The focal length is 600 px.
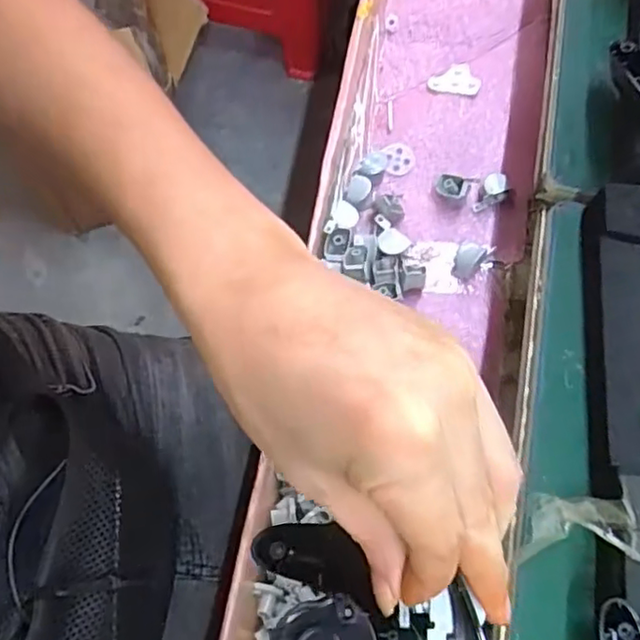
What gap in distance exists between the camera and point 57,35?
0.945 ft

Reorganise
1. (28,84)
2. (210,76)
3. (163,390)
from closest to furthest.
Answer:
(28,84), (163,390), (210,76)

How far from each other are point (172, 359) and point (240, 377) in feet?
1.054

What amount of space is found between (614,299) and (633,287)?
1.6cm

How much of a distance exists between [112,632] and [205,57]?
1123 millimetres

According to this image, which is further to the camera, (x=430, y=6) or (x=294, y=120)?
(x=294, y=120)

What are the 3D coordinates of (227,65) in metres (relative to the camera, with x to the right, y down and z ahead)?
(-0.192, -0.531, 1.260)

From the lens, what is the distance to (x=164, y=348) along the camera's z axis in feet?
1.739

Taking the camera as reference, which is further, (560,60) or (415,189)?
(415,189)

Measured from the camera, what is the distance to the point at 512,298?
0.479 meters

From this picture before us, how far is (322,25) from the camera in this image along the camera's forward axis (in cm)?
122.7

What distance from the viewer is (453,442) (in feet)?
0.640

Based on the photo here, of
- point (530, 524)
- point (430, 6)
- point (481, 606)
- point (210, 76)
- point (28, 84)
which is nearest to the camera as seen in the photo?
point (481, 606)

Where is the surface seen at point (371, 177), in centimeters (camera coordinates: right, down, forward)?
(4.3, -11.9, 50.3)

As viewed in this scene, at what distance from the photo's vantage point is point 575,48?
0.438 m

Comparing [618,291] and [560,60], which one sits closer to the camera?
[618,291]

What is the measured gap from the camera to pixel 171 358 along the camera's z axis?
51.4 cm

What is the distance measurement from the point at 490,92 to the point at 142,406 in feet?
1.311

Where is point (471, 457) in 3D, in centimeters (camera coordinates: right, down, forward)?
(5.0, 4.5, 20.1)

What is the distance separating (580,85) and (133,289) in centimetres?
91.6

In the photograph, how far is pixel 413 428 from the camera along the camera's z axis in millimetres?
175

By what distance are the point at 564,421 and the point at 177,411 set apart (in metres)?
0.291

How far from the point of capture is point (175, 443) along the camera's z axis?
1.562 feet
